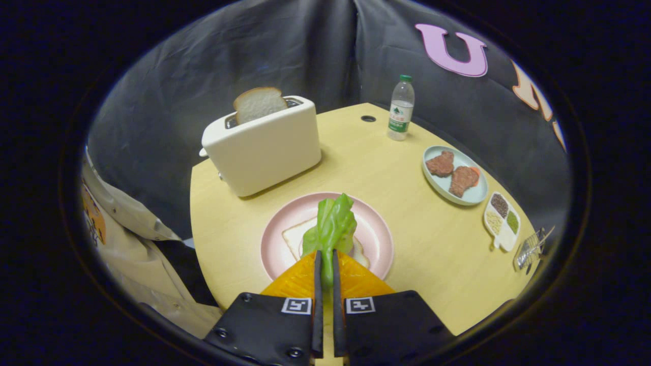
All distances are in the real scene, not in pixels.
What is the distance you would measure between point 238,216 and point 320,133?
13.93 inches

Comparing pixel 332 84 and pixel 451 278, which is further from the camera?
pixel 332 84

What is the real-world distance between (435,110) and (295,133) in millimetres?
538

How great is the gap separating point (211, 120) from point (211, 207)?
47.6 centimetres

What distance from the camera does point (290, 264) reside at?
0.228 meters

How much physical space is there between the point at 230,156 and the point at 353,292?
26.9 cm

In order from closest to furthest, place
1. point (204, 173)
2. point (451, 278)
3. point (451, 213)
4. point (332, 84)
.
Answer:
point (451, 278), point (451, 213), point (204, 173), point (332, 84)

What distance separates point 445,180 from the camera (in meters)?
0.333

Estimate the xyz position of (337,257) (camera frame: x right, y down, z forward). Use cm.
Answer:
(0.6, 6.3, 12.4)

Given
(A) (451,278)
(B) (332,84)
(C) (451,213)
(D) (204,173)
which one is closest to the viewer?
(A) (451,278)

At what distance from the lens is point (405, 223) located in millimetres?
283

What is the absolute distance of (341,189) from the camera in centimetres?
34.2

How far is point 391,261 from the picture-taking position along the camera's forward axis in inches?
8.41

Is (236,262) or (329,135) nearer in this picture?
(236,262)

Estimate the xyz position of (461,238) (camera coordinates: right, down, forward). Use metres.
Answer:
(0.265, 0.112, 0.243)

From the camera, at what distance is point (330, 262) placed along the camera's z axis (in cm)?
12.2

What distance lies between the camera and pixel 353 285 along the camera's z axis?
0.280 ft

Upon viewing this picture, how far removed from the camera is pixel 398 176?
0.359 m

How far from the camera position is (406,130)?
0.414m

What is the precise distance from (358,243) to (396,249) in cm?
8.0

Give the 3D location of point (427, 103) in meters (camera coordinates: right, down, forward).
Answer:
(0.371, -0.375, 0.467)

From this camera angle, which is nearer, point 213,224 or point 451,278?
point 451,278

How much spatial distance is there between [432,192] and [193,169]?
27.11 inches
